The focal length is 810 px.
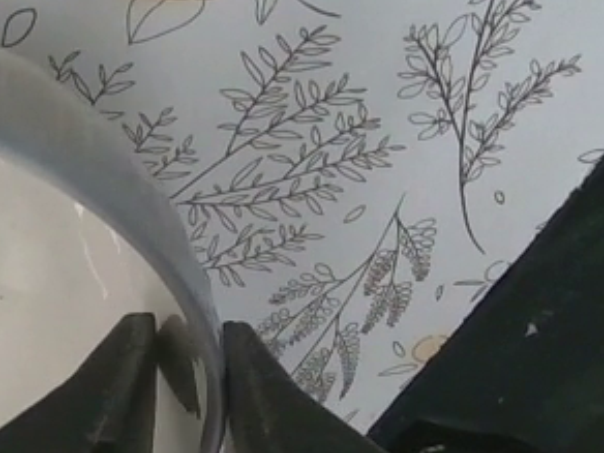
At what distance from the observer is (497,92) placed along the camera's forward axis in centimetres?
17.5

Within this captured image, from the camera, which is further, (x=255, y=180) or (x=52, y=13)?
(x=255, y=180)

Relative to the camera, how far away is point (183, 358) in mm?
133

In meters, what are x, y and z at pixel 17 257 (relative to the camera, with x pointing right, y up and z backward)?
(-0.061, -0.007, -0.167)

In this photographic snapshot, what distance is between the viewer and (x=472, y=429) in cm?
25.2

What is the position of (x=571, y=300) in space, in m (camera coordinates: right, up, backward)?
(0.069, -0.019, -0.221)

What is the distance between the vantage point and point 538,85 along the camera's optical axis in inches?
6.92

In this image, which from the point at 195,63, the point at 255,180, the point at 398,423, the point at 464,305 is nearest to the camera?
the point at 195,63

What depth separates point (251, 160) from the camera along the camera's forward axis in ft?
0.568

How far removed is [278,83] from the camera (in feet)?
0.535

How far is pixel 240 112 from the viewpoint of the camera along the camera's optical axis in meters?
0.165

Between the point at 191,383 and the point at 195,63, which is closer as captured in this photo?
the point at 191,383

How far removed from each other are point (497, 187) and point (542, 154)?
1.2 cm

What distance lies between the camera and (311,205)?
184mm

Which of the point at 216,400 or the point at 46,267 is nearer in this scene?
the point at 216,400

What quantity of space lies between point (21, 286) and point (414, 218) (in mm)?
90

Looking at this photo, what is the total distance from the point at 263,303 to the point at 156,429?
0.063 meters

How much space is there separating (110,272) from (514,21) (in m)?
0.093

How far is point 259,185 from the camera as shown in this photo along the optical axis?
17.7 centimetres

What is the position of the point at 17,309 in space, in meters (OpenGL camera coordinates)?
(-0.062, -0.018, -0.171)

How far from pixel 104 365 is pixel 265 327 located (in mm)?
95

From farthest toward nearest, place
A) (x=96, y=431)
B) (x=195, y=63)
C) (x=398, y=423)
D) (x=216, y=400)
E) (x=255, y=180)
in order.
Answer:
1. (x=398, y=423)
2. (x=255, y=180)
3. (x=195, y=63)
4. (x=216, y=400)
5. (x=96, y=431)

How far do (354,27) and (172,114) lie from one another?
3.9 cm
